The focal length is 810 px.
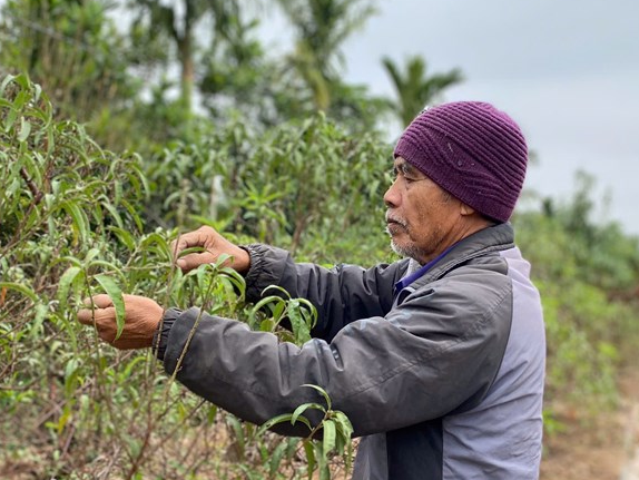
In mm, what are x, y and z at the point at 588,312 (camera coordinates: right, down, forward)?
(3453, 932, 10304)

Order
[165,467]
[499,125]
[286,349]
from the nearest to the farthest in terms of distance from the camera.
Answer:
[286,349], [499,125], [165,467]

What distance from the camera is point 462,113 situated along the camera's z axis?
1824 mm

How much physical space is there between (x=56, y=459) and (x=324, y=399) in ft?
6.20

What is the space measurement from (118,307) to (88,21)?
7.15 metres

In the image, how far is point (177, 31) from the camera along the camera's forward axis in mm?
11961

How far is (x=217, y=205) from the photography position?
3623 mm

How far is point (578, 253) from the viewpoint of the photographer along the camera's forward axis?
14.5 m

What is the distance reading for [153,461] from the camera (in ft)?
9.16

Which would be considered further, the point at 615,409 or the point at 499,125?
the point at 615,409

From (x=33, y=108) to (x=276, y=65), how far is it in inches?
465

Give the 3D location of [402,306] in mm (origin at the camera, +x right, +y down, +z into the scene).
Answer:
(171, 138, 1656)

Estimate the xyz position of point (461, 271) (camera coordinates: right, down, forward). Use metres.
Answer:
(0.31, 0.07, 1.74)

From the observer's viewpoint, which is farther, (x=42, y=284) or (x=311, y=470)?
(x=42, y=284)

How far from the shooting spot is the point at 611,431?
1030cm

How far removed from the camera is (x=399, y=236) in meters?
1.91

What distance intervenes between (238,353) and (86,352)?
0.74m

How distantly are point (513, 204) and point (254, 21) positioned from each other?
11.5m

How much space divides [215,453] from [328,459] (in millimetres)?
961

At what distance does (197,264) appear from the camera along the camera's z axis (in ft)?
6.20

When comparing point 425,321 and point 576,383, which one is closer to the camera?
point 425,321

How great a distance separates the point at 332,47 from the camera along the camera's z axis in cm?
1537

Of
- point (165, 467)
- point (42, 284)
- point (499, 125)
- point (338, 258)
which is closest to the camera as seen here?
point (499, 125)
